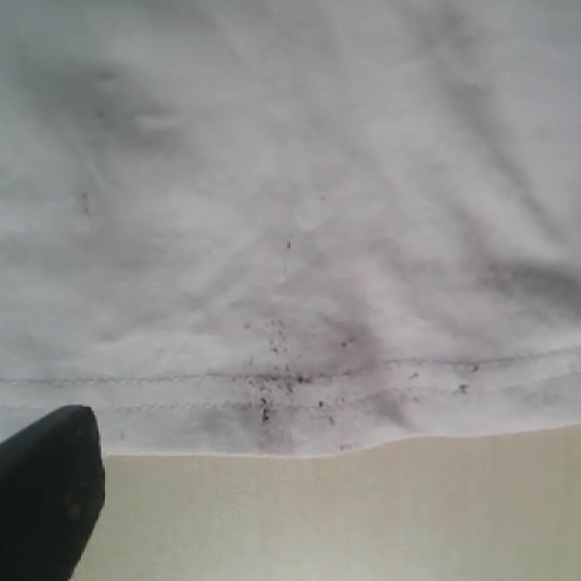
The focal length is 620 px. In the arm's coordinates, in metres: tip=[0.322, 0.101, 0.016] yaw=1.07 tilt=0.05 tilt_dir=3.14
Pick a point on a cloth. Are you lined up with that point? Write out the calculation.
Cloth: at (249, 226)
Where the gripper would land: (345, 379)
Offset right in the image ≈ -0.022 m
Offset up in the image ≈ 0.036 m
Image right, in the arm's axes = (cos(yaw), sin(yaw)) = (cos(1.07), sin(1.07)) = (0.480, 0.877)
Image up, in the arm's axes = (-sin(yaw), cos(yaw)) = (-0.877, 0.480)
Move = offset right × image right + offset up × image up = -0.022 × (0.480, 0.877) + 0.036 × (-0.877, 0.480) = (-0.042, -0.002) m
Target = tip + move = (0.322, 0.101) + (-0.042, -0.002) = (0.280, 0.099) m
Distance to move = √((-0.042)² + (-0.002)²) = 0.042 m
Lined up (within 0.02 m)? 0.042 ≥ 0.02, so no
